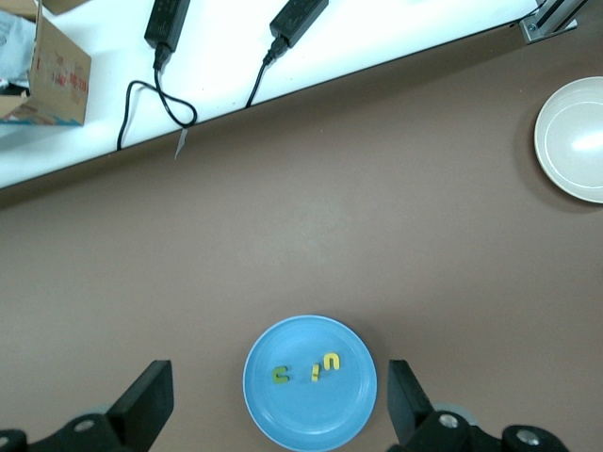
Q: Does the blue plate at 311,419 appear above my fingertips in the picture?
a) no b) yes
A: a
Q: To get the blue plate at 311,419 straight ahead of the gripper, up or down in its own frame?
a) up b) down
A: b
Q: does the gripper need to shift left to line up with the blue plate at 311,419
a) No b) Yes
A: a
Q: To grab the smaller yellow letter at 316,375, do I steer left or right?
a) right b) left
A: a
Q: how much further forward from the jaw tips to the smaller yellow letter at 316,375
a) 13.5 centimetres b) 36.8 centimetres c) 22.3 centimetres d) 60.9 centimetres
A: b
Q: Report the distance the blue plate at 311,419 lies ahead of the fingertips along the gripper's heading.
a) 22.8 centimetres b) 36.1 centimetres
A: b
